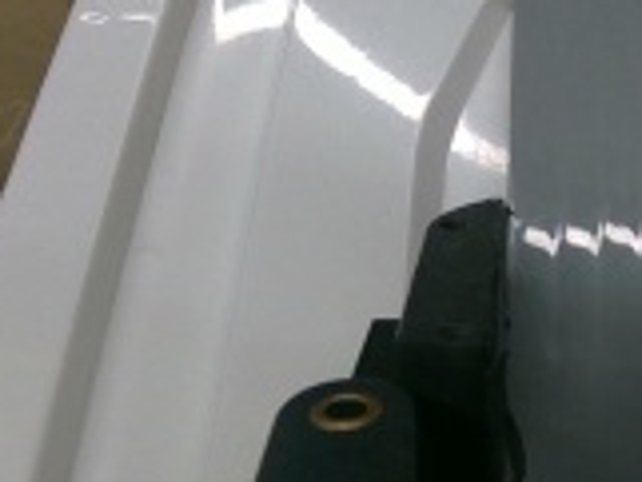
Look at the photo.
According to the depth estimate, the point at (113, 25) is 141mm from the camera.
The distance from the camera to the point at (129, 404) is 135mm.
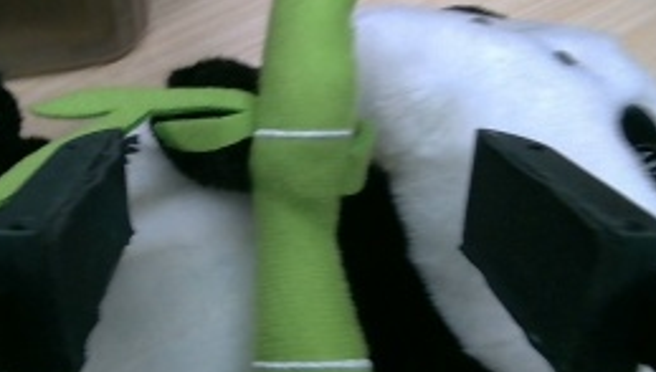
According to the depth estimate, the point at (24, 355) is 66mm from the camera.
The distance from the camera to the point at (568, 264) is 75mm.
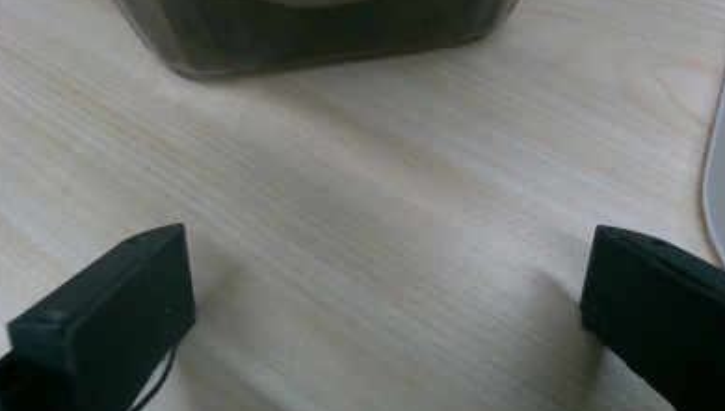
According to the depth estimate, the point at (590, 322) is 92mm from the camera.
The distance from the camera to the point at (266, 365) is 89mm.
